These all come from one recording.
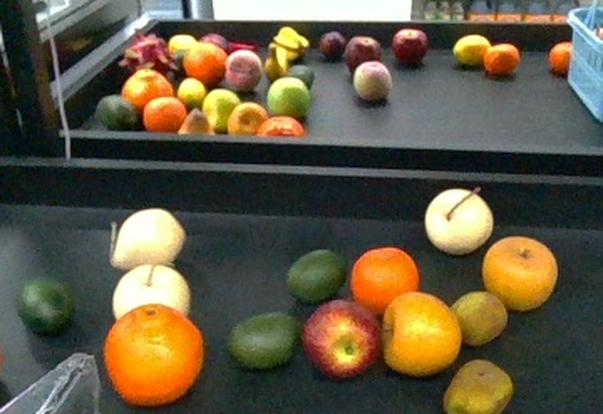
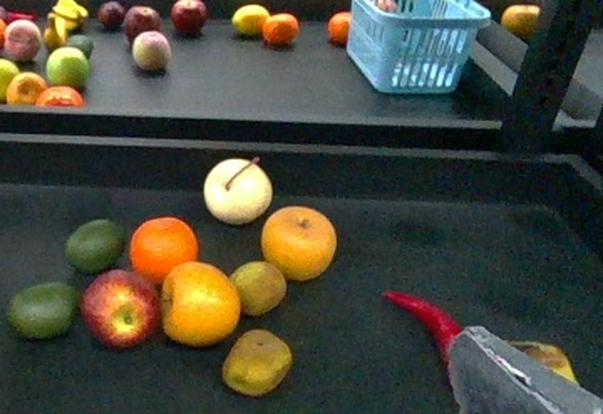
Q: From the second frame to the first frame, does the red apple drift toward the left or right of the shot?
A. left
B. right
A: B
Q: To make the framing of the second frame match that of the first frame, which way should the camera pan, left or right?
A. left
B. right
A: A
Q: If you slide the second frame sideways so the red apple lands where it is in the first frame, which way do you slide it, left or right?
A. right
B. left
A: A
